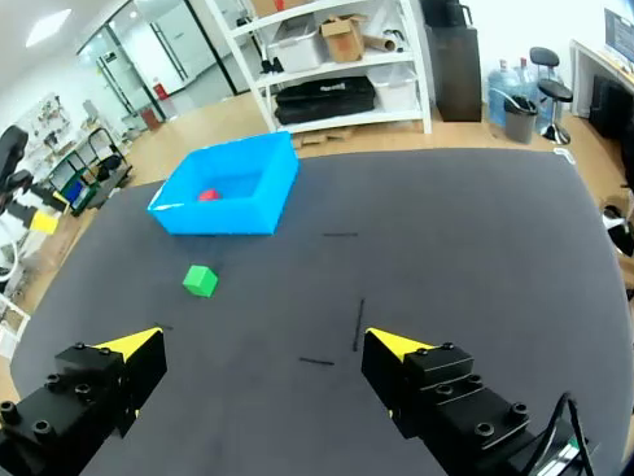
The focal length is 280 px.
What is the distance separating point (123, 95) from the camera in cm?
327.9

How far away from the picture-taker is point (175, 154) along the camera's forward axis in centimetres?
251.9

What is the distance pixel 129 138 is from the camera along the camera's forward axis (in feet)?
12.09

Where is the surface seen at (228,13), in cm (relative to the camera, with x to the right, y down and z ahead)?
(-90.0, -266.4, 230.7)

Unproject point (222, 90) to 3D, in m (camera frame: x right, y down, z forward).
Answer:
(-1.256, -2.099, 3.298)

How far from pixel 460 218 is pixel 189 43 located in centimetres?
407.0

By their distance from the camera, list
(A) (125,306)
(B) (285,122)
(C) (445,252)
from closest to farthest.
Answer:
(C) (445,252), (A) (125,306), (B) (285,122)

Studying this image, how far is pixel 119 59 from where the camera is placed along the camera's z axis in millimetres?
2827

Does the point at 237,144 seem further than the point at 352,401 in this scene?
Yes

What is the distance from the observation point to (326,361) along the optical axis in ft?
0.83

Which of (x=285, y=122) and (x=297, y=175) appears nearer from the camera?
(x=297, y=175)

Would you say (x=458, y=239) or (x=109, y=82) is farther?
(x=109, y=82)

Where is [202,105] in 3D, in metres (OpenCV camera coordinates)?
(-1.624, -1.988, 3.483)

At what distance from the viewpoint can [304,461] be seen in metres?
0.19

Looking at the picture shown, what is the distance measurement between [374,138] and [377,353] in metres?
1.83

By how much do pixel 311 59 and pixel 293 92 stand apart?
445 mm

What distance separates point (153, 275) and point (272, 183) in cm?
25.5

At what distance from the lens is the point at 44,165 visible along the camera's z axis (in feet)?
8.74

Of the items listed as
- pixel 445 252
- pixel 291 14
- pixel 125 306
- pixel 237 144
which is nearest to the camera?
pixel 445 252

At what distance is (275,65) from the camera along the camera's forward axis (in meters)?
1.57

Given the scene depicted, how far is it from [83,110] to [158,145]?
7.368 ft

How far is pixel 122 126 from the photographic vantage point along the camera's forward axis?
3617 millimetres

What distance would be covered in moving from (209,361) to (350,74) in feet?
6.86
